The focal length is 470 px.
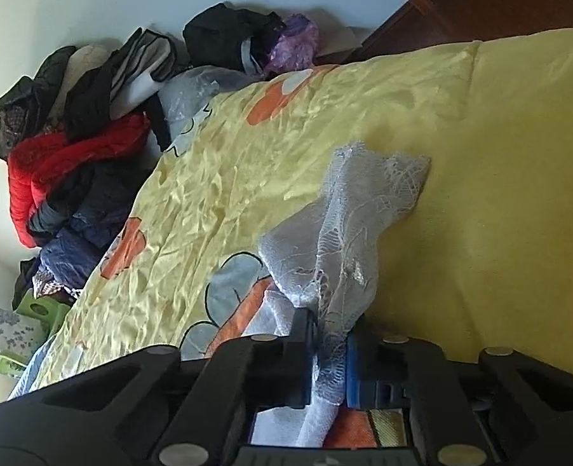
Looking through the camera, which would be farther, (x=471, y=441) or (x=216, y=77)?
(x=216, y=77)

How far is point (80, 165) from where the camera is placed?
1438 mm

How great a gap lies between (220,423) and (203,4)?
1.927 m

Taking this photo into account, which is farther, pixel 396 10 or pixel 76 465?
pixel 396 10

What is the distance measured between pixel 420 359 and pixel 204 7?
191.7 centimetres

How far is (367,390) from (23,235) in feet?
6.318

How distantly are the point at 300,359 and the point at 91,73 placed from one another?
1.793m

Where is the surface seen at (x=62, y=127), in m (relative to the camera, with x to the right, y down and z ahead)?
(-0.796, -0.359, 1.512)

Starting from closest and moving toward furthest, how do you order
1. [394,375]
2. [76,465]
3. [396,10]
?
[76,465] → [394,375] → [396,10]

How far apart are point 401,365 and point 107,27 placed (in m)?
2.069

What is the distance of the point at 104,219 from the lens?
1.426 meters

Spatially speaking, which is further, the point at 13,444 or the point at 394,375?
the point at 394,375

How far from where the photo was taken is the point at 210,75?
4.852ft

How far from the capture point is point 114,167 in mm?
1487

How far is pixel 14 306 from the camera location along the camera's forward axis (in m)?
2.376

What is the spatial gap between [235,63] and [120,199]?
0.605m

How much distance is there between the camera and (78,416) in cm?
6.4

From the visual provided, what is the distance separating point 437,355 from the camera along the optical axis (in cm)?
8.8

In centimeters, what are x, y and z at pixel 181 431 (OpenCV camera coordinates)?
(-1.6, 2.9, 6.5)

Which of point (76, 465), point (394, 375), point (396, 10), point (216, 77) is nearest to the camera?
point (76, 465)

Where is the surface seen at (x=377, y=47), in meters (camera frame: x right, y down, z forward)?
(0.356, -0.742, 1.772)

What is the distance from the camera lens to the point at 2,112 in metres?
1.529

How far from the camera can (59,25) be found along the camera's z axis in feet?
5.817
